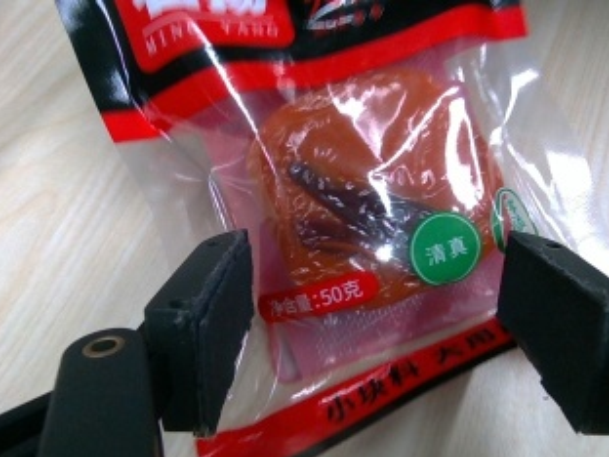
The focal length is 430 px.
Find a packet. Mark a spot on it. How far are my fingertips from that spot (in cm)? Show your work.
Where the fingertips would meet: at (375, 262), depth ≈ 11.4 cm
Packet: at (338, 125), depth ≈ 9.3 cm
Forward = object depth - fingertip depth = 9.3 - 11.4 = -2.1 cm
Right of the fingertips ≈ -1.0 cm
Down from the fingertips ≈ -3.1 cm
Distance = sqrt(forward^2 + right^2 + down^2) = sqrt((-2.1)^2 + (-1.0)^2 + (-3.1)^2) = 3.9 cm
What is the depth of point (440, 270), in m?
0.092
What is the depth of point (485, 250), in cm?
9.1
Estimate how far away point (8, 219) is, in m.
0.127
